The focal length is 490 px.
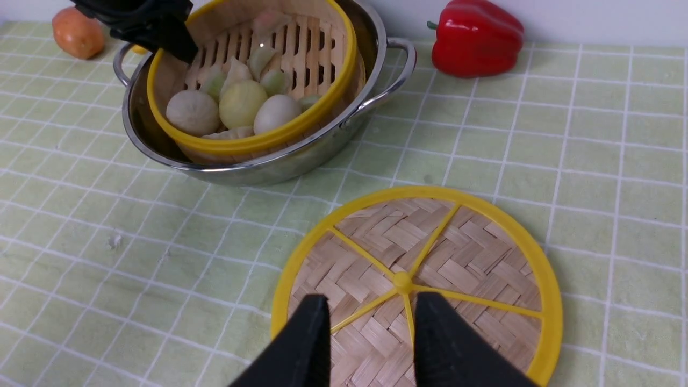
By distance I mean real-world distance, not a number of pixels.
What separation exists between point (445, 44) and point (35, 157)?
517 mm

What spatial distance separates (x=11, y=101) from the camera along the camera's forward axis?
2.326 ft

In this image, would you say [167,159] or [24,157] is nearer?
[167,159]

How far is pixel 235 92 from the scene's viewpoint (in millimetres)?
462

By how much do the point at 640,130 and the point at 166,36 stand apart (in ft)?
1.478

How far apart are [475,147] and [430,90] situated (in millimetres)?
93

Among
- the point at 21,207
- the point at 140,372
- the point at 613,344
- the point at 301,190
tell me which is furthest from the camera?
the point at 21,207

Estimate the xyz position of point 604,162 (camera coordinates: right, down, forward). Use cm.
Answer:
(21.1, -3.3, 41.3)

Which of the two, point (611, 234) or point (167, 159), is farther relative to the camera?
point (167, 159)

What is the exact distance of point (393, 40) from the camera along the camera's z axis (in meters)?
0.457

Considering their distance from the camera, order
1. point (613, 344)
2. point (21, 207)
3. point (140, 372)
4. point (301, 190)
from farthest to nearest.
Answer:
point (21, 207)
point (301, 190)
point (140, 372)
point (613, 344)

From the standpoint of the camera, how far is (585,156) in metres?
0.421

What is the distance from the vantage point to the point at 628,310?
34.1cm

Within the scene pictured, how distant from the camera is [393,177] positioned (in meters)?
0.452

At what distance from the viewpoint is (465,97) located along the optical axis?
0.491 meters

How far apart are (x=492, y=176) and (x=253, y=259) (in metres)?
0.225

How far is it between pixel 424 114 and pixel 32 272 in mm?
427

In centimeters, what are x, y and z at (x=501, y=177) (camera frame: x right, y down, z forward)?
(12.9, -2.2, 42.6)

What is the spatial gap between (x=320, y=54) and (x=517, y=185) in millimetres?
246

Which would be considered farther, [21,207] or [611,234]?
[21,207]

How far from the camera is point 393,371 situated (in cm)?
32.5

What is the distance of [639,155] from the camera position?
0.409 metres

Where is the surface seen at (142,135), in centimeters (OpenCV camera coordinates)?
(-20.6, -6.5, 47.7)
